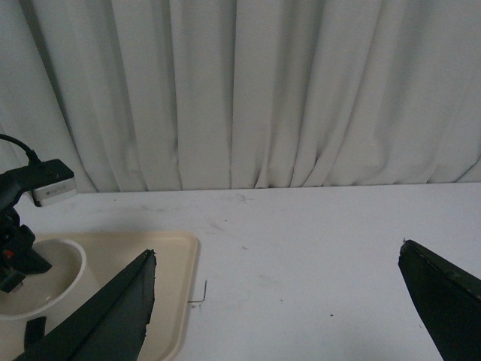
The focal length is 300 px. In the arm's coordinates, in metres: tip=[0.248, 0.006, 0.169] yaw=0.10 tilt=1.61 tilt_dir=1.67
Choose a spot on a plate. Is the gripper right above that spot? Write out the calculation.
Plate: pixel (176, 263)
Spot straight below the gripper: below the picture
Offset right in the picture ≈ -0.109 m
Offset up in the picture ≈ 0.260 m
Picture right, in the arm's axes = (cos(yaw), sin(yaw)) = (cos(0.10), sin(0.10)) = (0.995, 0.100)
Picture up, in the arm's axes = (-sin(yaw), cos(yaw)) = (-0.100, 0.995)
Move = offset right × picture right + offset up × picture up = -0.109 × (0.995, 0.100) + 0.260 × (-0.100, 0.995) = (-0.134, 0.248) m
Goal = tip + move = (0.248, 0.006) + (-0.134, 0.248) = (0.114, 0.254) m
Length of the move = √((-0.134)² + 0.248²) = 0.282 m
Lined up (within 0.02 m)? 0.282 ≥ 0.02, so no
